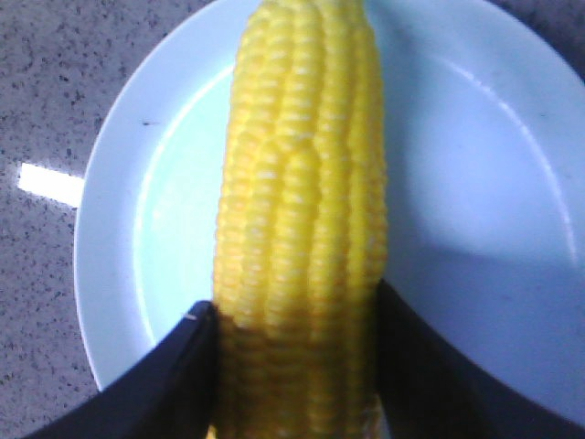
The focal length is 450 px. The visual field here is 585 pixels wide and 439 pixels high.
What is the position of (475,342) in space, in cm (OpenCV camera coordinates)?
(5.5, 4.0, 13.5)

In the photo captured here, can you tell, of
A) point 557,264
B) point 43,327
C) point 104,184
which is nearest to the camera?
point 557,264

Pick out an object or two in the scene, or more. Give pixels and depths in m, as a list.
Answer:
- plate (475, 165): 0.132 m
- corn (302, 210): 0.102 m

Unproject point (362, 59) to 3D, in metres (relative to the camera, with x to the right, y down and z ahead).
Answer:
(0.018, -0.037, 0.114)

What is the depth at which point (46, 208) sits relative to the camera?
0.218m

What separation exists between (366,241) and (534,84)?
6.0 cm

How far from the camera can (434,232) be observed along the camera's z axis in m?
0.138

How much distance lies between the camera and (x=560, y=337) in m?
0.126

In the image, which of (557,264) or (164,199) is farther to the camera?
(164,199)

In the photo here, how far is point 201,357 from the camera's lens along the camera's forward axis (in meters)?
0.085

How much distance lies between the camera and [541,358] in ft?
0.421

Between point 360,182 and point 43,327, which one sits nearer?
point 360,182

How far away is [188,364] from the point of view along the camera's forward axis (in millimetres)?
80

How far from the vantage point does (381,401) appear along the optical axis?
70 millimetres

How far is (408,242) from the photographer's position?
14.2cm

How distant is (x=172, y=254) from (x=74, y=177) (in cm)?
6.7

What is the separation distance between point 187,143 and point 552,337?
0.455 feet
